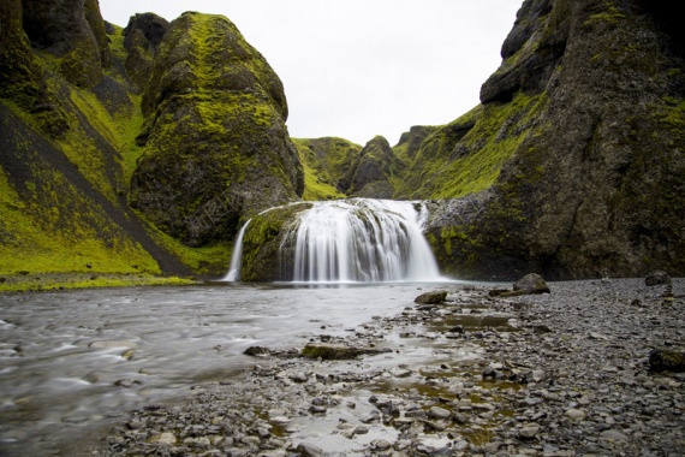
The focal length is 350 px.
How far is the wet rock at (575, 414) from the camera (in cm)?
382.6
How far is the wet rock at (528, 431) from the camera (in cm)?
354.5
